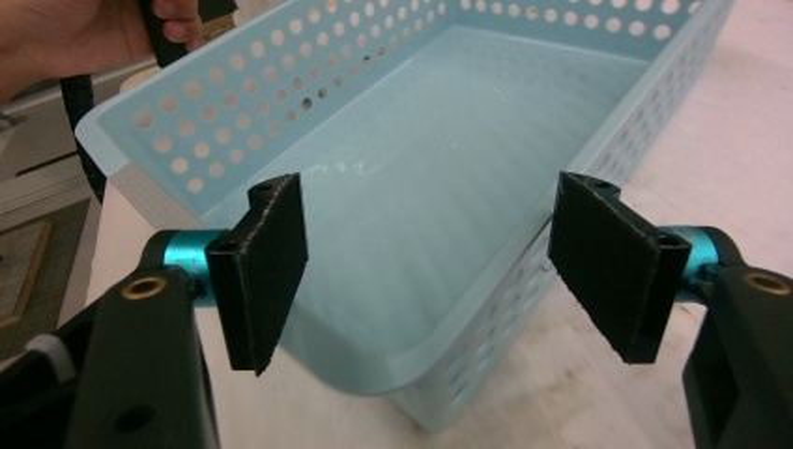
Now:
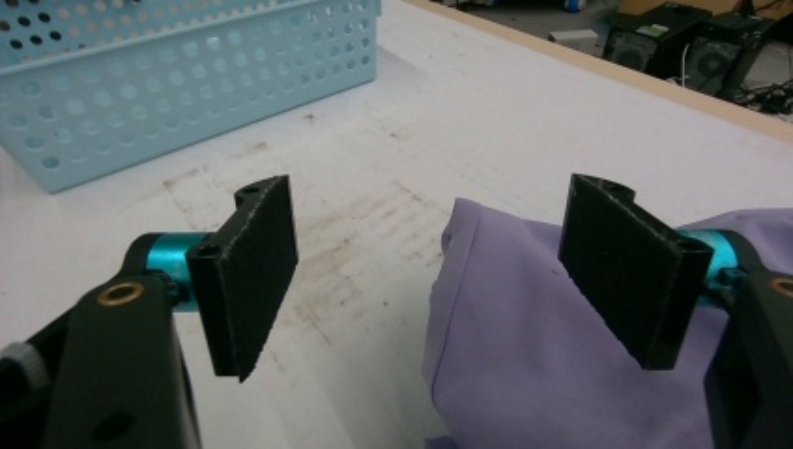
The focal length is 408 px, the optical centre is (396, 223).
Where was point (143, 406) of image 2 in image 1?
on the gripper
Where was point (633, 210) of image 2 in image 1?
on the gripper
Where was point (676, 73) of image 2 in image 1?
out of view
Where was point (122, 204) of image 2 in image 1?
hidden
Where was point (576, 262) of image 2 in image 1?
on the gripper
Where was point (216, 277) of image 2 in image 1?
on the gripper
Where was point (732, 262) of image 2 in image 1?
on the gripper
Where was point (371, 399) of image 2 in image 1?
out of view
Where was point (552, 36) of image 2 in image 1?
out of view
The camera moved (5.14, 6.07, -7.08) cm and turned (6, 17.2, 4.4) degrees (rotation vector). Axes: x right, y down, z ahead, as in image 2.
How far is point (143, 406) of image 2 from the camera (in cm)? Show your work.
Same point in image 1: it moves with the camera, so can't triangulate
Depth by eye ≈ 4.8 cm
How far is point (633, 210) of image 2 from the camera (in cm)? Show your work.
Same point in image 1: it moves with the camera, so can't triangulate
Depth by eye ≈ 8.5 cm
